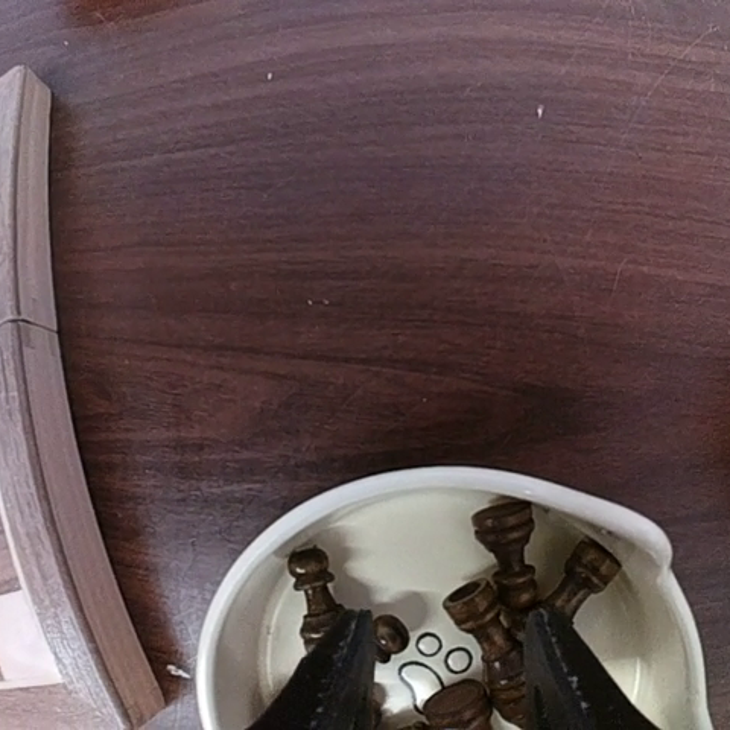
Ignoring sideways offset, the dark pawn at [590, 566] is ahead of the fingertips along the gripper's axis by 3 cm.
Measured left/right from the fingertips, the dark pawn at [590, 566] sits 4 cm right.
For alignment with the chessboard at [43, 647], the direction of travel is left.
